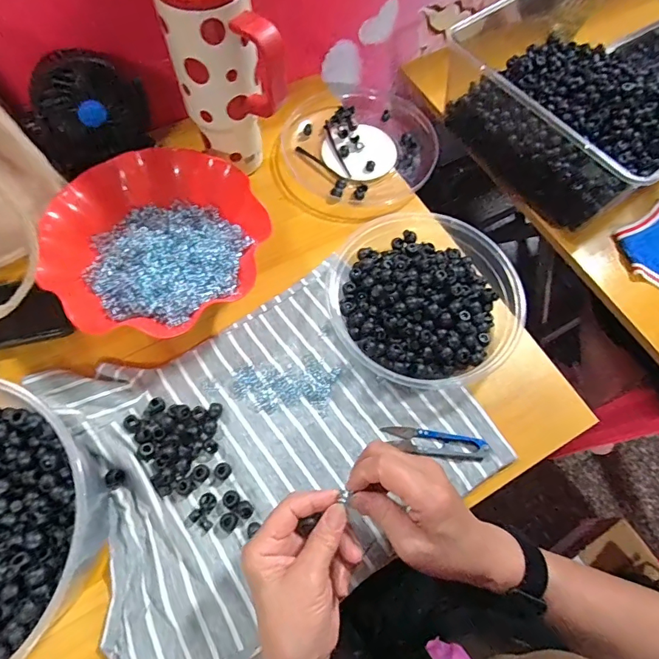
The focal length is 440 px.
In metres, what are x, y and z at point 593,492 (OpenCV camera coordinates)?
(0.571, 0.351, 0.945)

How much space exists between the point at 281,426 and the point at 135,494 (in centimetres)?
14.3

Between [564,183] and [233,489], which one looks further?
[564,183]

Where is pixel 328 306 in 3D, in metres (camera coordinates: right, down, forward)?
(-0.001, -0.025, 0.485)

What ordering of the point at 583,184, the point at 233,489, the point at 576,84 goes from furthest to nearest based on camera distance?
the point at 576,84 > the point at 583,184 > the point at 233,489

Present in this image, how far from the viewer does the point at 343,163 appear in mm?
572

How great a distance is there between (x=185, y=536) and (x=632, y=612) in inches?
14.28

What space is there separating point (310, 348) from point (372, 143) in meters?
0.302

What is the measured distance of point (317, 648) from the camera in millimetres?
291

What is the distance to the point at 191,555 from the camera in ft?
1.255

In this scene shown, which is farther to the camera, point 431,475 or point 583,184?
point 583,184

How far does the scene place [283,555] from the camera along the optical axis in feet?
1.053

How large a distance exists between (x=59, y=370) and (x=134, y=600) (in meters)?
0.229

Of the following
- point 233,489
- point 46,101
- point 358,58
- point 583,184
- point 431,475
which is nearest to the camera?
point 431,475

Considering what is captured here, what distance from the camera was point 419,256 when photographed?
485 mm

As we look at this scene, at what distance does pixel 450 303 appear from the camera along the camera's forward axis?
1.510 ft

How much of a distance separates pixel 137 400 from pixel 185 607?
0.190 m

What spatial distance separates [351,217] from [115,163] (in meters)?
0.275

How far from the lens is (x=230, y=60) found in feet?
1.380

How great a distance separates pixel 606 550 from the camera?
0.759m

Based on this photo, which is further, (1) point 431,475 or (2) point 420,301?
(2) point 420,301

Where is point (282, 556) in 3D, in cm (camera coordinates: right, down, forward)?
(-3.4, 16.6, 32.0)

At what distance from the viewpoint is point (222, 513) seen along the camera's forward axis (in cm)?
39.7
